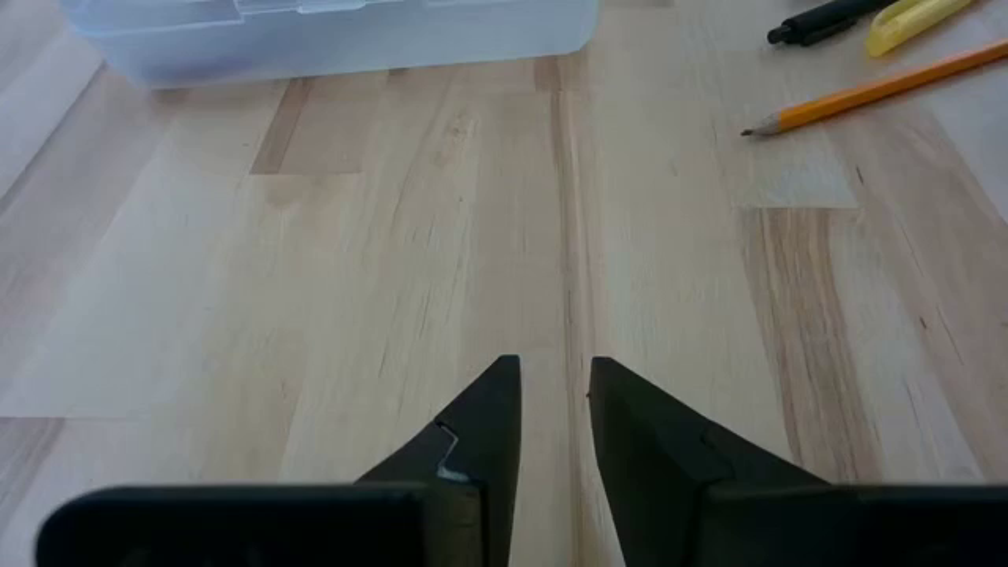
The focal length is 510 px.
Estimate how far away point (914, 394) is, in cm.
14.0
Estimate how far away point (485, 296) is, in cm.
16.3
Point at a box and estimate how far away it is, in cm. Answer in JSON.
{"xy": [329, 38], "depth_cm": 21.3}
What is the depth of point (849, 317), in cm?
15.3
